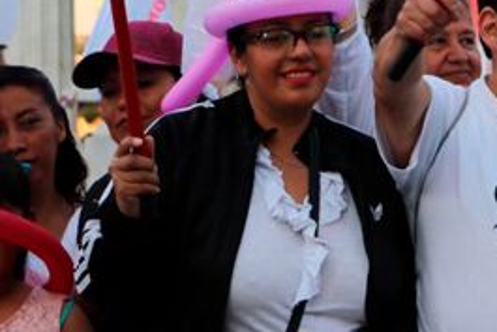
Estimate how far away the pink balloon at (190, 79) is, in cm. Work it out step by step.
Opposite edges: (224, 38), (165, 114)
Physical size ≈ 22.8 cm
Apparent size = √((224 − 165)² + (114 − 38)²) = 96 px
Focal length ≈ 3780 px
Depth = focal length × physical size ÷ apparent size = 3780 × 22.8 ÷ 96 = 897.8 cm
